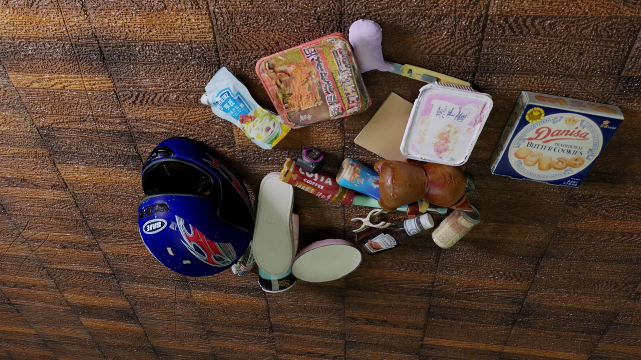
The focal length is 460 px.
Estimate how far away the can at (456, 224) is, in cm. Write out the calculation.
Edges: (435, 243), (476, 208)
True size parallel to the image plane ≈ 12.7 cm
Size in pixels = √((476 - 435)² + (243 - 208)²) = 54 px
Distance = focal length · true size / size in pixels = 460 · 12.7 / 54 = 108.2 cm
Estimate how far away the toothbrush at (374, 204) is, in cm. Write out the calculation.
Edges: (353, 198), (447, 211)
True size parallel to the image plane ≈ 22.5 cm
Size in pixels = √((447 - 353)² + (211 - 198)²) = 95 px
Distance = focal length · true size / size in pixels = 460 · 22.5 / 95 = 108.9 cm
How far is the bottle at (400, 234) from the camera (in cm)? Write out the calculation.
Edges: (357, 245), (434, 221)
True size parallel to the image plane ≈ 20.0 cm
Size in pixels = √((434 - 357)² + (245 - 221)²) = 81 px
Distance = focal length · true size / size in pixels = 460 · 20.0 / 81 = 113.6 cm
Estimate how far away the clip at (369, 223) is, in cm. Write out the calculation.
Edges: (352, 230), (390, 224)
True size parallel to the image plane ≈ 9.4 cm
Size in pixels = √((390 - 352)² + (230 - 224)²) = 38 px
Distance = focal length · true size / size in pixels = 460 · 9.4 / 38 = 113.8 cm
